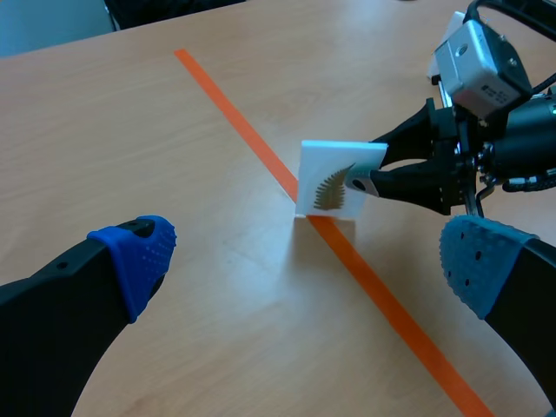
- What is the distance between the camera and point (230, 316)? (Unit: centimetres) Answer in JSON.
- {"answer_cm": 28.4}
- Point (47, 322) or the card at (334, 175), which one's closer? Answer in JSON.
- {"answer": "point (47, 322)"}
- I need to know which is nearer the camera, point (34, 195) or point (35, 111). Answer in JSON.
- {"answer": "point (34, 195)"}
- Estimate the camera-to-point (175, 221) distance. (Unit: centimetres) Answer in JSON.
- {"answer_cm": 32.8}
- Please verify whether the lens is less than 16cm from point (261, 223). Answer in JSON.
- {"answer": false}
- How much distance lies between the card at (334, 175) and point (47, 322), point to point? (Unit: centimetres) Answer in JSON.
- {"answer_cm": 24.8}
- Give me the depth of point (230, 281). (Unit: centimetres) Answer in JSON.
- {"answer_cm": 30.0}
